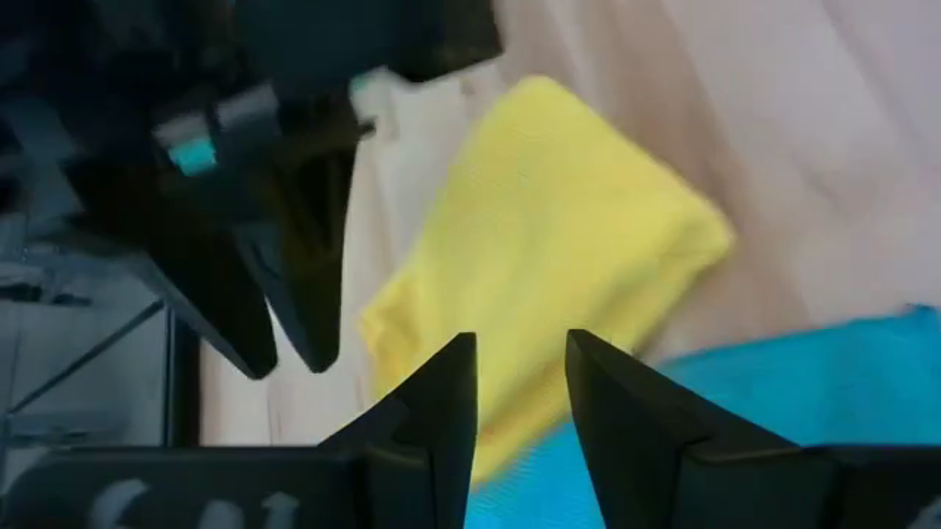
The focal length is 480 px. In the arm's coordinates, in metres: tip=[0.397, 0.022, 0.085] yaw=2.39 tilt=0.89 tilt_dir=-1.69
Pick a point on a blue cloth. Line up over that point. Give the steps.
Blue cloth: at (838, 384)
Going straight down, the gripper lands at: (645, 381)
Offset right in the image ≈ 0.058 m
Offset up in the image ≈ -0.005 m
Image right, in the arm's axes = (cos(yaw), sin(yaw)) = (cos(2.39), sin(2.39)) = (-0.731, 0.683)
Image up, in the arm's axes = (-sin(yaw), cos(yaw)) = (-0.683, -0.731)
Move = offset right × image right + offset up × image up = 0.058 × (-0.731, 0.683) + (-0.005) × (-0.683, -0.731) = (-0.039, 0.043) m
New position = tip + move = (0.397, 0.022) + (-0.039, 0.043) = (0.358, 0.065) m
Length of the move = √((-0.039)² + 0.043²) = 0.058 m
Lined up before the move (within 0.02 m)? 0.058 ≥ 0.02, so no
